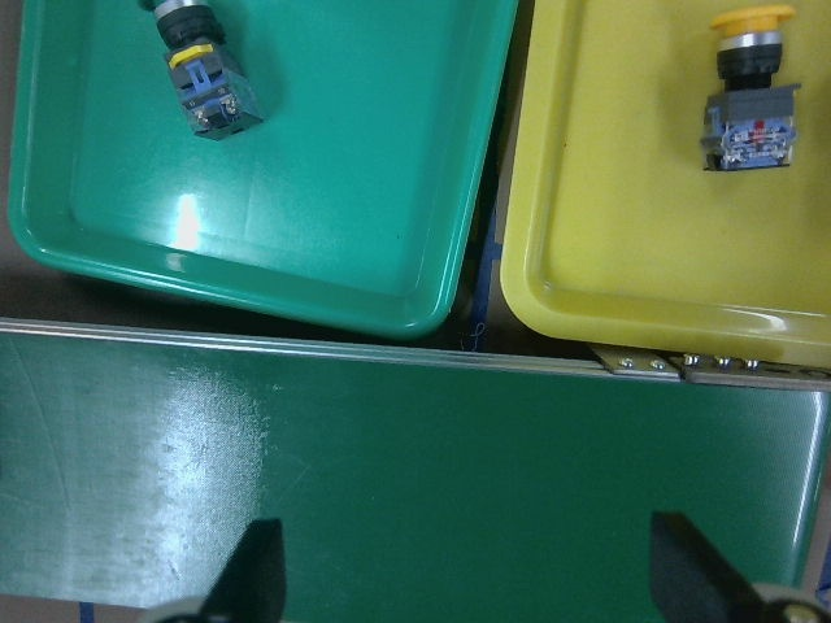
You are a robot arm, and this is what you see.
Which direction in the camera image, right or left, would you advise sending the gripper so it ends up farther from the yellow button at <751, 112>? Left.
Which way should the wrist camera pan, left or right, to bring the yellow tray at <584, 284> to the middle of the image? Right.
